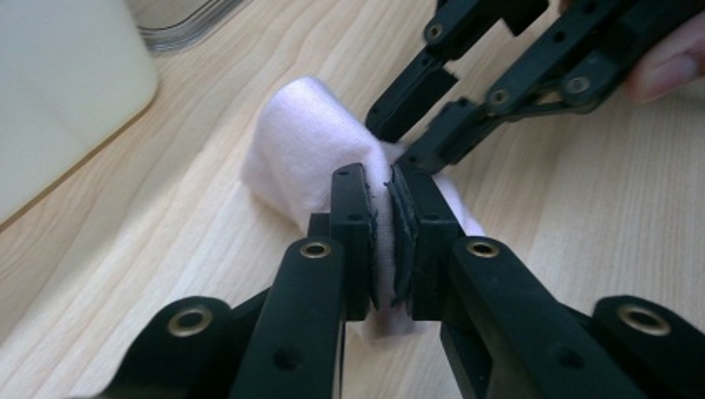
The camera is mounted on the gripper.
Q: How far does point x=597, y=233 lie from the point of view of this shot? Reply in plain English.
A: It's roughly 15.3 cm from the lens.
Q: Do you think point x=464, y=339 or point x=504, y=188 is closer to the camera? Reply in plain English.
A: The closer one is point x=464, y=339.
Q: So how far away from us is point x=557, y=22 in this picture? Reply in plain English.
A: Point x=557, y=22 sits about 10.7 cm away.
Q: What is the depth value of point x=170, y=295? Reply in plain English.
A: 13.7 cm or so.
